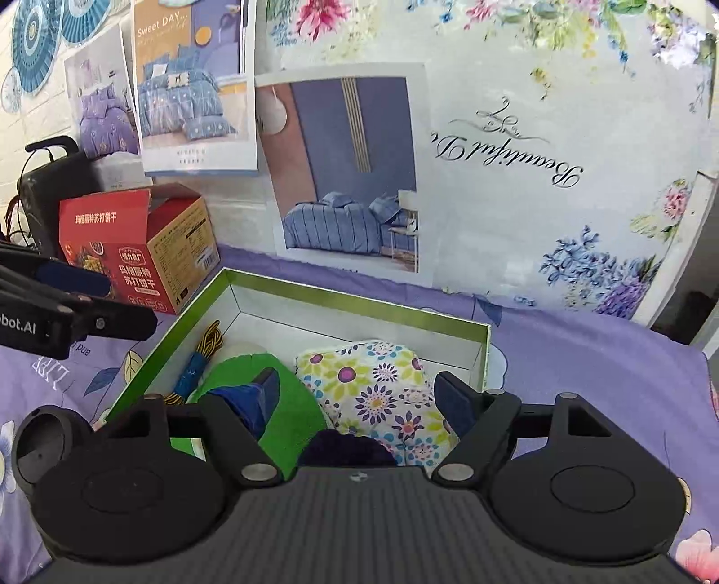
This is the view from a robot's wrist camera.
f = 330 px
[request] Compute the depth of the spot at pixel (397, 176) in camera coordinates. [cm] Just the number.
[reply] 29.9
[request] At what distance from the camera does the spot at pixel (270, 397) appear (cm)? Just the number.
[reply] 11.5
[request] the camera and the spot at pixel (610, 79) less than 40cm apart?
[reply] Yes.
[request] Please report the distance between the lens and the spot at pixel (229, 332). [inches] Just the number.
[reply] 14.2
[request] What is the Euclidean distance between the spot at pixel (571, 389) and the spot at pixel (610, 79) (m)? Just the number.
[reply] 0.298
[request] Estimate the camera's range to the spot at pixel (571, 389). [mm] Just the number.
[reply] 281
